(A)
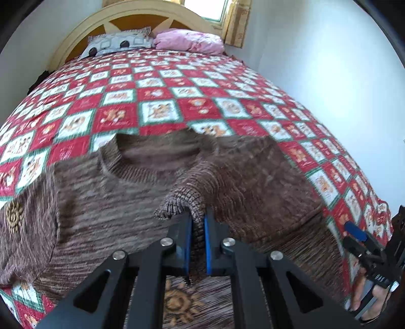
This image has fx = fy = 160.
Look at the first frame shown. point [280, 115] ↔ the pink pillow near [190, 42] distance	91 cm.
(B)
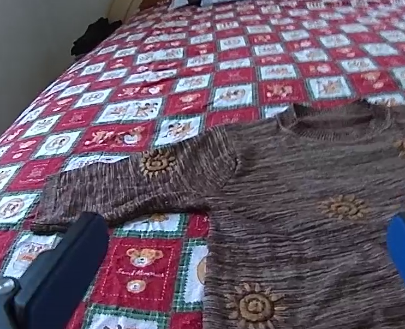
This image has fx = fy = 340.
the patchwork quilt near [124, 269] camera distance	33 cm.
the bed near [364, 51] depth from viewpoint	67 cm.
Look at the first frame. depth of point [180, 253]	7 cm.
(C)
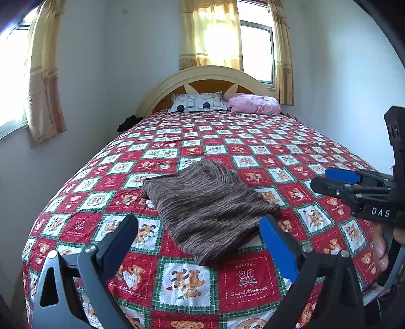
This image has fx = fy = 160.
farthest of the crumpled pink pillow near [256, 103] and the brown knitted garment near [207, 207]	The crumpled pink pillow.
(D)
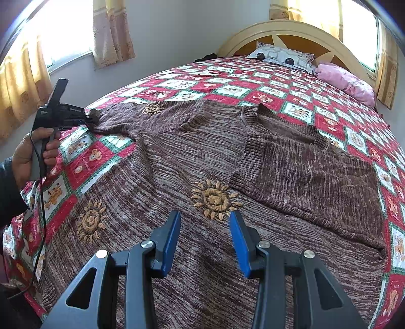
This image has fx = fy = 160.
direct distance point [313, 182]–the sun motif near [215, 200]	13 cm.
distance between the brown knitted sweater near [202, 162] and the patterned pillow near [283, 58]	139 cm.
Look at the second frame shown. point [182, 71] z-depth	74 cm.
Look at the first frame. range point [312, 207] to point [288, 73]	184 cm.
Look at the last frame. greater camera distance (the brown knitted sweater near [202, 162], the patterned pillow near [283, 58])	The patterned pillow.
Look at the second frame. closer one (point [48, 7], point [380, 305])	Point [380, 305].
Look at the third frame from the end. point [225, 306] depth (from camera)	27 cm.
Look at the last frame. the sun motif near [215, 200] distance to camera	16 cm.
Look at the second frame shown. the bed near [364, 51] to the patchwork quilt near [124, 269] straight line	68 cm.
